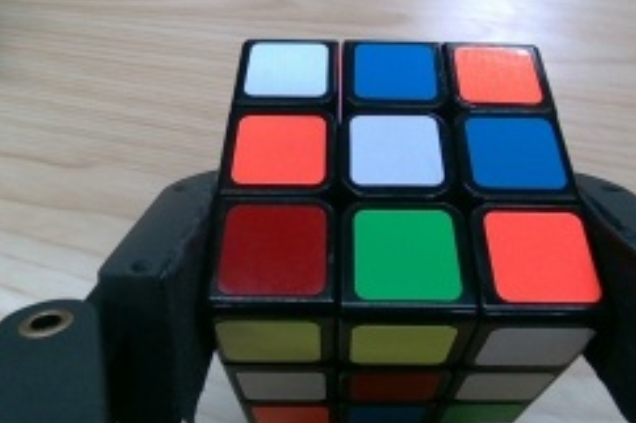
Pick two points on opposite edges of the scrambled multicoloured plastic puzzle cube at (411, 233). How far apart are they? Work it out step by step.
Physical size ≈ 5.1 cm
Edge pixels: (214, 233), (584, 233)
Size in pixels = 584 - 214 = 370 px
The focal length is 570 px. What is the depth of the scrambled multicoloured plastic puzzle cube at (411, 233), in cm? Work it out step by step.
Distance = focal length × physical size / size in pixels = 570 × 5.1 / 370 = 7.9 cm
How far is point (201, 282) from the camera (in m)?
0.077
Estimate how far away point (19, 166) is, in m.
0.175
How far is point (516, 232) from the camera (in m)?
0.077
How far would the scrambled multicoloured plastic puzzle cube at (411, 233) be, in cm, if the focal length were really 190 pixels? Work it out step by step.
Distance = focal length × physical size / size in pixels = 190 × 5.1 / 370 = 2.6 cm
